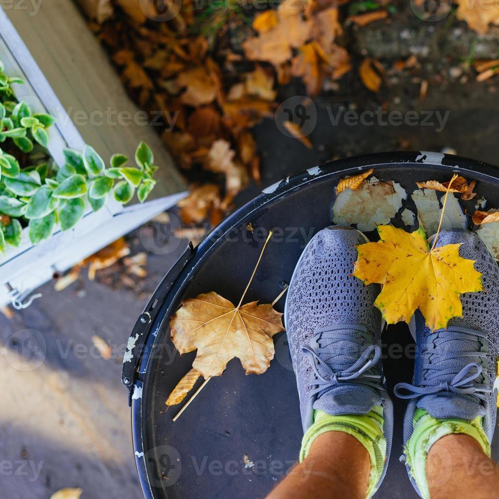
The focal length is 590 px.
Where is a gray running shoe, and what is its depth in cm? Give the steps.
Pixel: (336, 334)
Edges: (321, 232), (379, 484)
Span in the image = √((379 − 321)² + (484 − 232)²) = 259 px
Physical span ≈ 25.8 cm
Depth = focal length × physical span / span in the image = 590 × 25.8 / 259 = 58.8 cm
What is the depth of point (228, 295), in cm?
62.0
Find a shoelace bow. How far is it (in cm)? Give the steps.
Pixel: (450, 367)
Edges: (401, 398), (483, 336)
Span in the image = √((483 − 401)² + (398 − 336)²) = 103 px
Physical span ≈ 10.0 cm
Depth = focal length × physical span / span in the image = 590 × 10.0 / 103 = 57.3 cm
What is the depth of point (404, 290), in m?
0.56
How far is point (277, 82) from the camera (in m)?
0.79
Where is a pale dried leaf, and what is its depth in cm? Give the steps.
Pixel: (225, 334)
Edges: (170, 326), (273, 342)
Span in the image = √((273 − 170)² + (342 − 326)²) = 104 px
Physical span ≈ 10.6 cm
Depth = focal length × physical span / span in the image = 590 × 10.6 / 104 = 60.1 cm
